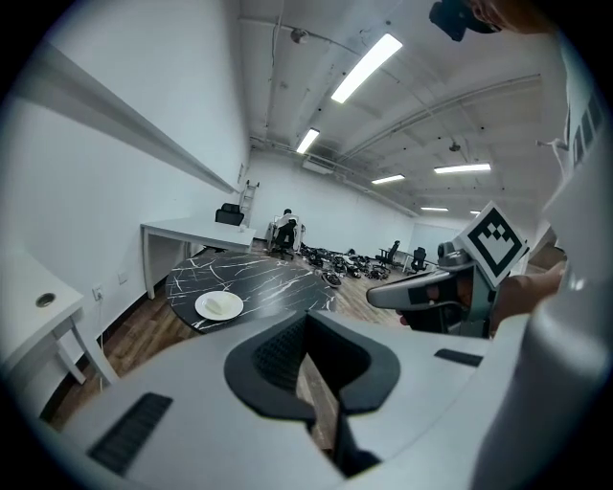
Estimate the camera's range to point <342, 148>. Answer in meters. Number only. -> 3.759
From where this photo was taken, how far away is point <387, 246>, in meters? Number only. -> 5.803
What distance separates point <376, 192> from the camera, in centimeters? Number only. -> 501.5
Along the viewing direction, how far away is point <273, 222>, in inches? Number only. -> 182.4
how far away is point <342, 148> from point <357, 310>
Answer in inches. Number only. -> 164.8
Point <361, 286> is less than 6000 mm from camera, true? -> Yes.
